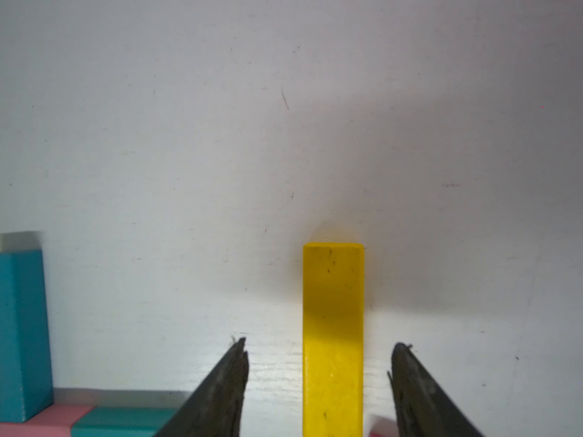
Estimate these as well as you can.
### to point at the red block at column 51, row 424 how must the gripper move in left right and up down
(in cm) Answer in a sentence.
Shift it 14.7cm left and 6.5cm down.

### How far is the red block at column 51, row 424 from where the picture was taken? (in cm) Tell me briefly.
13.3cm from the camera.

### Is the short teal block at column 26, row 348 further left than the gripper is? Answer yes or no.
yes

### Along the approach vector, what's the offset from the TCP to the short teal block at column 26, row 348? (in cm) Tell me briefly.
2.9cm.

